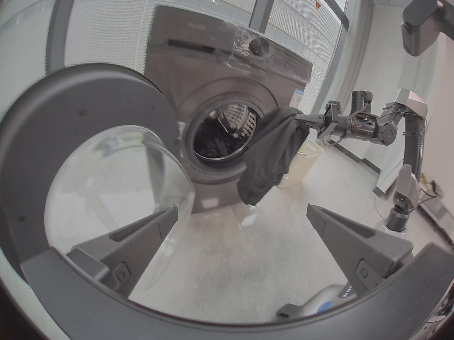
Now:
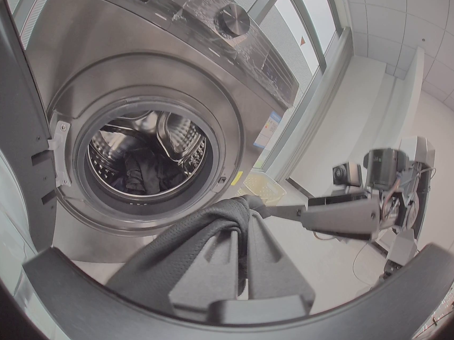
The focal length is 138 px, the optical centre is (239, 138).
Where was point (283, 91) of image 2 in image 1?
[300, 73]
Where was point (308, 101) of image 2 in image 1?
[338, 61]
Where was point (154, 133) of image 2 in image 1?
[215, 118]
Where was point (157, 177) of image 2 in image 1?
[225, 145]
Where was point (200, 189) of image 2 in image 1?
hidden
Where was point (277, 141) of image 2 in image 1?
[314, 105]
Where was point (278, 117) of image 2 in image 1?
[301, 91]
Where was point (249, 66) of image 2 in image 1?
[274, 67]
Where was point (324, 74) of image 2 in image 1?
[348, 31]
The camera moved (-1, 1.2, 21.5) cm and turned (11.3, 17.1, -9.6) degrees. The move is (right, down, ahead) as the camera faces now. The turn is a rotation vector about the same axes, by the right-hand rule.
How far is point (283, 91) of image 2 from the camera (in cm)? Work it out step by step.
Same point in image 1: (300, 73)
Lens distortion: too large to triangulate
Depth by eye ≈ 34.8 cm
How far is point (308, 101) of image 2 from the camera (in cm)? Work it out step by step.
Same point in image 1: (338, 61)
Lens distortion: too large to triangulate
Depth by eye ≈ 190.4 cm
